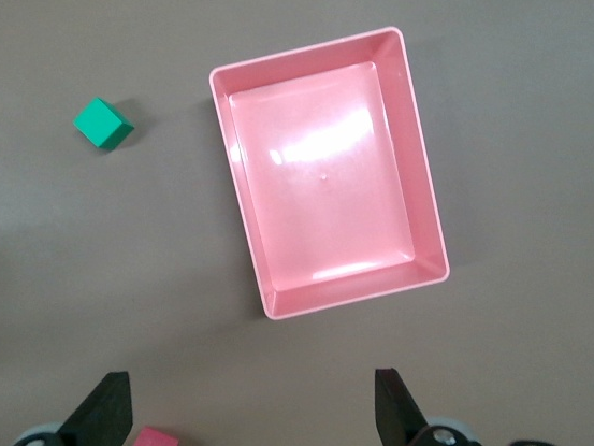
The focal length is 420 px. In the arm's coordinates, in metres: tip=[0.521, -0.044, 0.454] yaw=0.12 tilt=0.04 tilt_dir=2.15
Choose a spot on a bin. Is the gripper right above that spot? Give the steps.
Bin: pixel (423, 197)
Where the gripper would land: (276, 241)
Offset right in the image: about 0.197 m
Offset up in the image: about 0.065 m
Image right, in the arm's axes = (cos(yaw), sin(yaw)) = (cos(0.12), sin(0.12)) = (0.993, 0.120)
Image up, in the arm's axes = (-sin(yaw), cos(yaw)) = (-0.120, 0.993)
Move = offset right * image right + offset up * image up = 0.197 * (0.993, 0.120) + 0.065 * (-0.120, 0.993) = (0.188, 0.088) m
Goal = tip + move = (0.521, -0.044) + (0.188, 0.088) = (0.709, 0.044) m
Length of the move = sqrt(0.188^2 + 0.088^2) = 0.208 m
Lined up (within 0.02 m)? 0.208 >= 0.02, so no
